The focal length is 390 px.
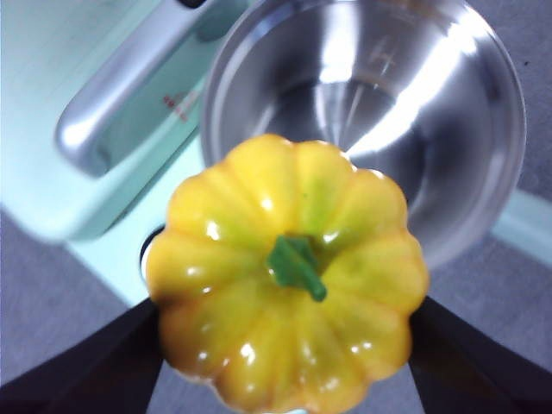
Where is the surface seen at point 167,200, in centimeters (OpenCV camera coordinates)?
(-8.1, -0.4, 27.4)

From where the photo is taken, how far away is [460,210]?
20.0cm

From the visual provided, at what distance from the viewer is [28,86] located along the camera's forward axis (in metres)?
0.248

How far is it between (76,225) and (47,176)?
0.035 metres

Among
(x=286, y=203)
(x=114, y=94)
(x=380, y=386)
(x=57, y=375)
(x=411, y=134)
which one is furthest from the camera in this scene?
(x=380, y=386)

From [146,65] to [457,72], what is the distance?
163 millimetres

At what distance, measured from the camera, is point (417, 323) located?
0.101m

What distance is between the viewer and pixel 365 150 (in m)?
0.254

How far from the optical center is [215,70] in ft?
0.629

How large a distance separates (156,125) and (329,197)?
176mm

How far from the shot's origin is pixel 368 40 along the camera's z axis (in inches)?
8.80

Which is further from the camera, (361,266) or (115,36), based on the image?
(115,36)

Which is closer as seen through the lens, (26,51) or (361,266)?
(361,266)

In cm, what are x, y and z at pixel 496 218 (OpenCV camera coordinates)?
(9.7, 0.6, 17.8)

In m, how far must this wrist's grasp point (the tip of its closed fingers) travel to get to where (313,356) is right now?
0.032

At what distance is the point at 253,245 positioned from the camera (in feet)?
0.329

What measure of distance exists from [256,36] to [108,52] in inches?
4.23

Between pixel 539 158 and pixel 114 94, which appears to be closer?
pixel 114 94

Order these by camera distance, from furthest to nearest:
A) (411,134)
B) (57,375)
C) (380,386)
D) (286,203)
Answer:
(380,386), (411,134), (286,203), (57,375)

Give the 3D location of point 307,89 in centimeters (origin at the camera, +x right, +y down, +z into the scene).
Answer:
(1.6, -7.5, 24.9)

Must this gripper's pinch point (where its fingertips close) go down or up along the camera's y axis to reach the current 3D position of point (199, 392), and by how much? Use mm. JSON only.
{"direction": "down", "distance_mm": 121}

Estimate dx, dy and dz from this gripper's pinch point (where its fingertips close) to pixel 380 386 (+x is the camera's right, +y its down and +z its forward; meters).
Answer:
(0.077, 0.115, 0.188)

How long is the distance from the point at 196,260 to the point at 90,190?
0.176m

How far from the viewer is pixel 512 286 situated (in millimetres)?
316

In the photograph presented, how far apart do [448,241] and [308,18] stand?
0.140 metres

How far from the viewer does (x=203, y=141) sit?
0.189m

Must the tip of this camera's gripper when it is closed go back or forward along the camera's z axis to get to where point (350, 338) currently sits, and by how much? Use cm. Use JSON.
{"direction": "back", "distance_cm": 2.7}
